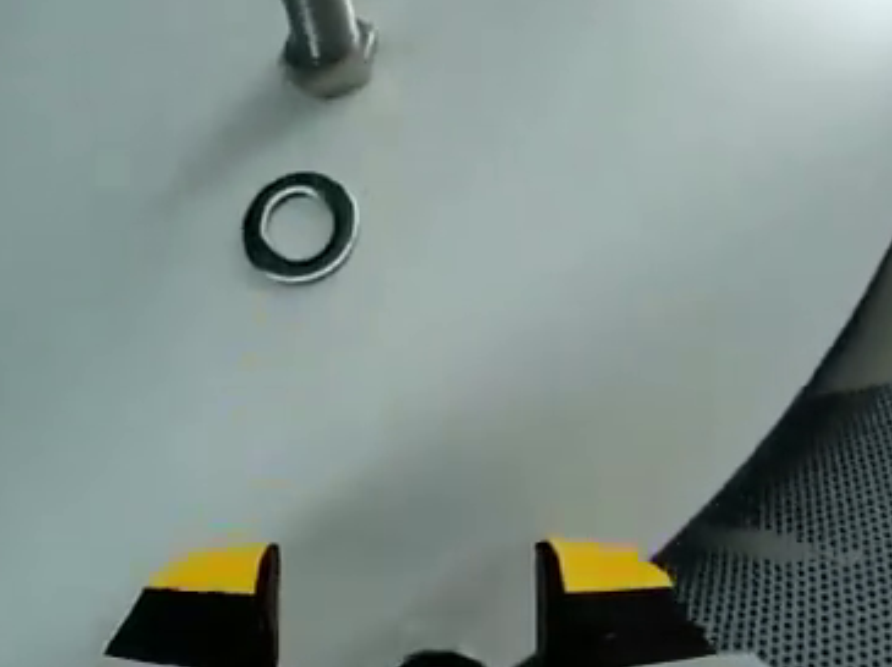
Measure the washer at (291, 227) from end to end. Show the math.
True size ≈ 3.6 cm
Edge pixels: (243, 227), (358, 227)
Apparent size = 358 − 243 = 115 px
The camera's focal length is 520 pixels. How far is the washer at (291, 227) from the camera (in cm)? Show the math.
Distance from the camera = focal length × true size ÷ apparent size = 520 × 3.6 ÷ 115 = 16.3 cm
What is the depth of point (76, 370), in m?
0.15
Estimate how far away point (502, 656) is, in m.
0.14
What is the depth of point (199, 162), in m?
0.16
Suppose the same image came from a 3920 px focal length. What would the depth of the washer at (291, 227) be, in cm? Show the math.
Distance from the camera = focal length × true size ÷ apparent size = 3920 × 3.6 ÷ 115 = 122.7 cm
